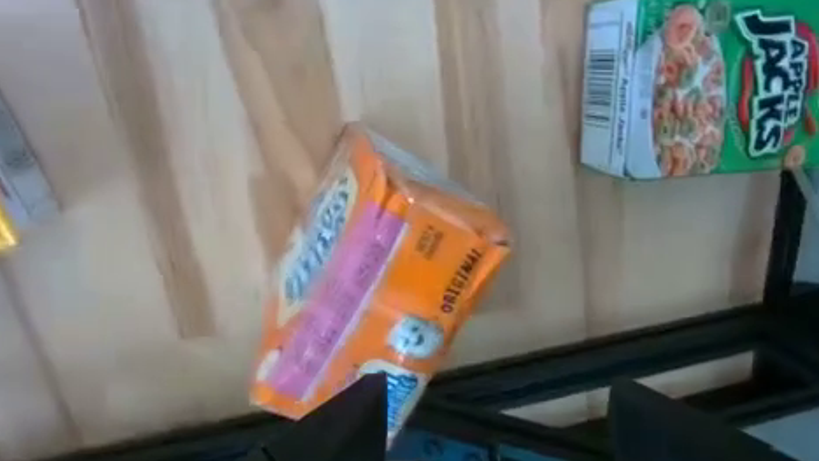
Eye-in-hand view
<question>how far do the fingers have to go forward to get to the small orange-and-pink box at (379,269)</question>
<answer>1.3 inches</answer>
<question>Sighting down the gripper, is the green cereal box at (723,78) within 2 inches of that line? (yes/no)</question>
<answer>no</answer>
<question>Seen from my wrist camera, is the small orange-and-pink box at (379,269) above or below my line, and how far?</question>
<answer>up: 0.6 inches</answer>
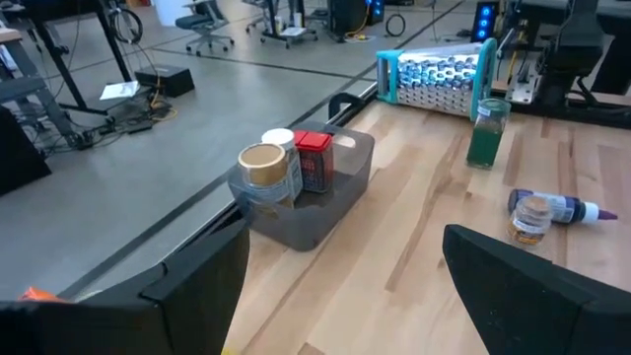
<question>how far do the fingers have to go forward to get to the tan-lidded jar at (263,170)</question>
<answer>9.6 inches</answer>
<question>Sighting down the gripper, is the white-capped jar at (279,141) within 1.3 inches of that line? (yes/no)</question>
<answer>no</answer>
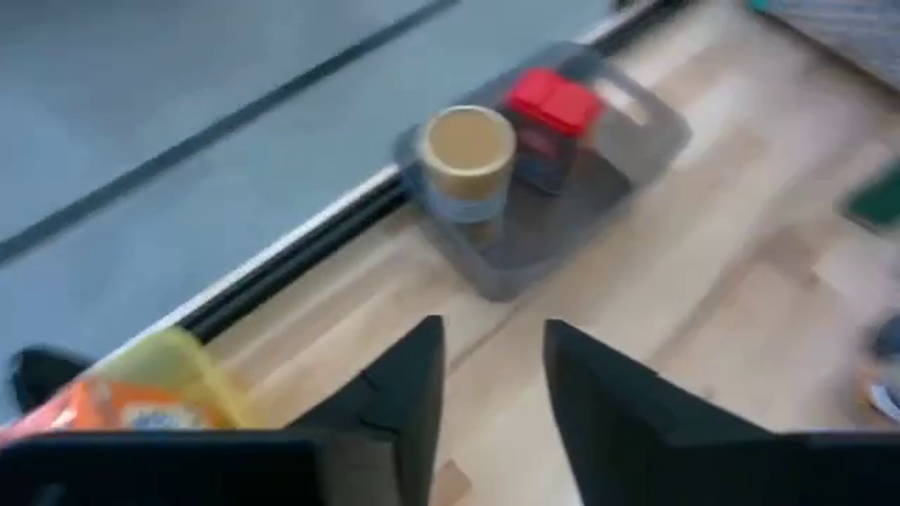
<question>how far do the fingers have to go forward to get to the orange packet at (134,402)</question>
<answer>4.1 inches</answer>
